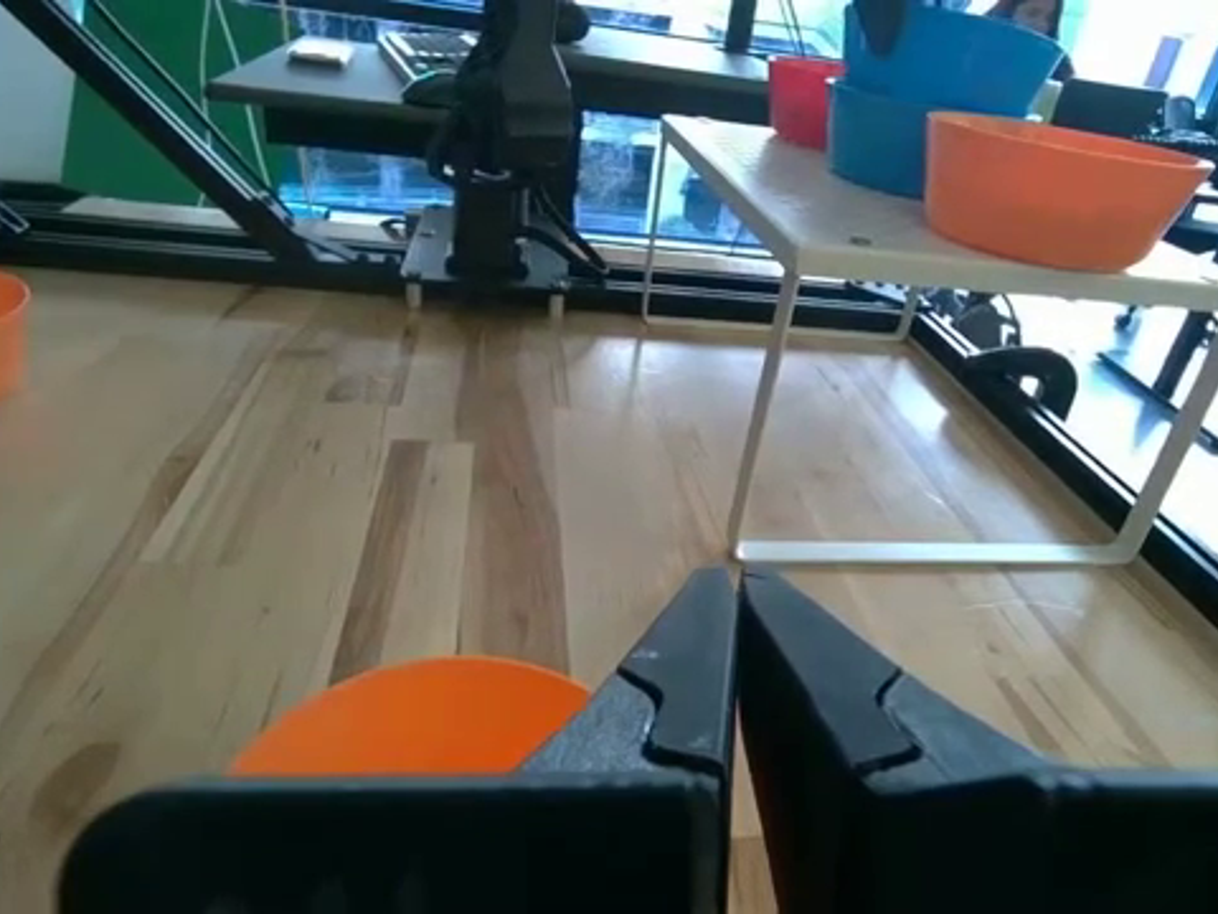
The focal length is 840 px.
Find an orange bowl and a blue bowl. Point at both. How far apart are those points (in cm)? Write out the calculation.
Orange bowl: at (1061, 199), depth ≈ 33.4 cm
Blue bowl: at (965, 64), depth ≈ 41.1 cm
Difference across the image ≈ 9.2 cm
Depth difference = 41.1 - 33.4 = 7.7 cm
Straight-line distance = √(difference across the image² + depth difference²) = √(9.2² + 7.7²) = 12.0 cm
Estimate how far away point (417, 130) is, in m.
0.973
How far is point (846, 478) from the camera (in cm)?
48.6
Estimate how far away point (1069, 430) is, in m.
0.544
